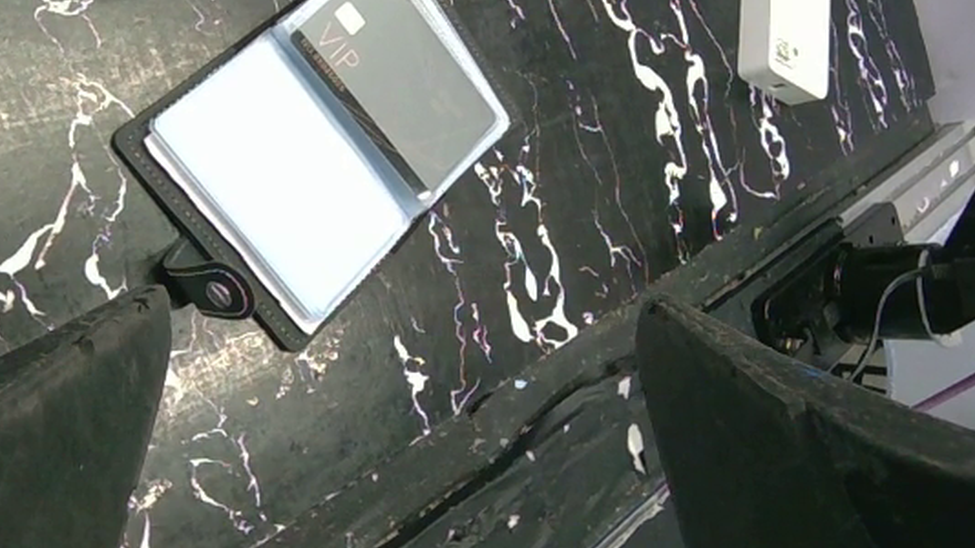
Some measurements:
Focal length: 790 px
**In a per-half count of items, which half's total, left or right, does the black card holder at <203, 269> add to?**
left

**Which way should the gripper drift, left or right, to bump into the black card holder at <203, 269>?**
left

